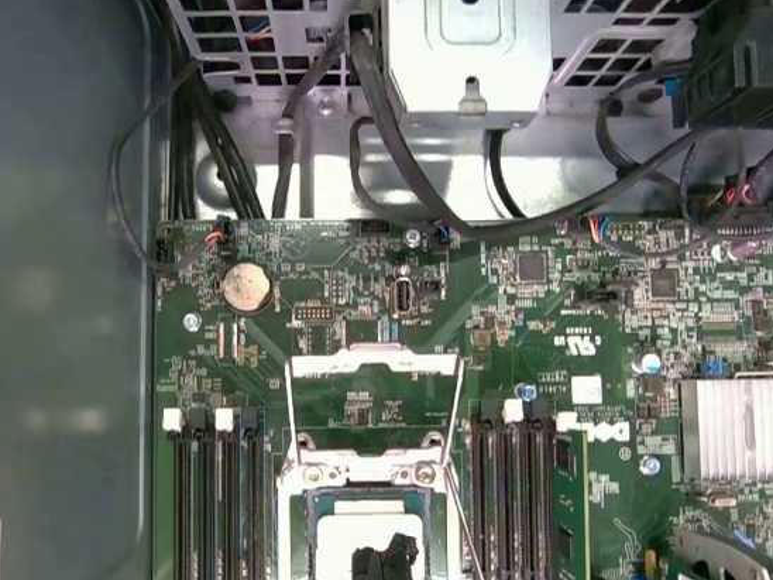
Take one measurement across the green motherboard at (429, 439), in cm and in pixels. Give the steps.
Real size: about 22.5 cm
Edges: (154, 430), (680, 449)
Size in pixels = sqrt((680 - 154)^2 + (449 - 430)^2) = 526 px
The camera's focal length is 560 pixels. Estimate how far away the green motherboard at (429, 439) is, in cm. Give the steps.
Distance from the camera = focal length * real size / size in pixels = 560 * 22.5 / 526 = 24.0 cm
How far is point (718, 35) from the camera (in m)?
0.186
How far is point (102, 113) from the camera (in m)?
0.194
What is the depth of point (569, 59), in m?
0.231
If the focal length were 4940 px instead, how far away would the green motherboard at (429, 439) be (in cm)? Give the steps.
Distance from the camera = focal length * real size / size in pixels = 4940 * 22.5 / 526 = 211.3 cm
